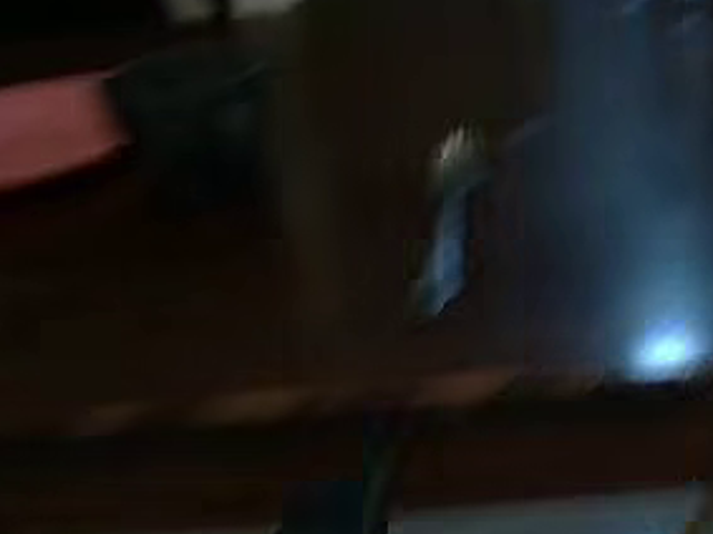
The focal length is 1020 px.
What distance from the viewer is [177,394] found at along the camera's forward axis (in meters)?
0.40

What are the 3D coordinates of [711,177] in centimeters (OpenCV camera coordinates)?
(17.7, -4.5, 50.2)

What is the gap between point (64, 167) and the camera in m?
0.65

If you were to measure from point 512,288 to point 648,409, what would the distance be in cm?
8.6

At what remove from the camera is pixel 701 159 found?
52.3 centimetres

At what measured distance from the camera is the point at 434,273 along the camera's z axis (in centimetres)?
45.3

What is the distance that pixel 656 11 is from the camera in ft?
2.69

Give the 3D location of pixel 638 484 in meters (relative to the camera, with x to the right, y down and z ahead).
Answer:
(0.111, 0.086, 0.392)

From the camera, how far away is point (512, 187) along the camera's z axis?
0.52 meters

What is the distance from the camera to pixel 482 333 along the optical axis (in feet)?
1.31

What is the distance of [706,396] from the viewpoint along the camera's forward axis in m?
0.36

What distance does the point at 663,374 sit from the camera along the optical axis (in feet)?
1.19

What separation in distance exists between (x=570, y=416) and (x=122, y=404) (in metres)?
0.17

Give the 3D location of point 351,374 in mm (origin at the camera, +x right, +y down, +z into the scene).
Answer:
(-2, 40, 387)
